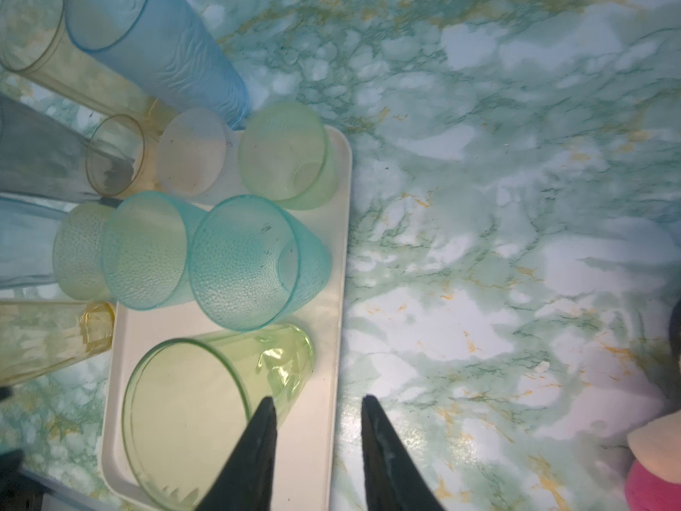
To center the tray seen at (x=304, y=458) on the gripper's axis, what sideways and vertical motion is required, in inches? left 0.4 in and down 7.9 in
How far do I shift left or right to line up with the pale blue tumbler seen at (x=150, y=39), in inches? left 4.5 in
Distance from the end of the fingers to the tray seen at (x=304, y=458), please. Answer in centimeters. approximately 22.2 cm
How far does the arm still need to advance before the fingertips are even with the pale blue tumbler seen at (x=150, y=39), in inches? approximately 7.1 in
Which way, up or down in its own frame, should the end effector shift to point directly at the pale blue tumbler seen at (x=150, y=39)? up
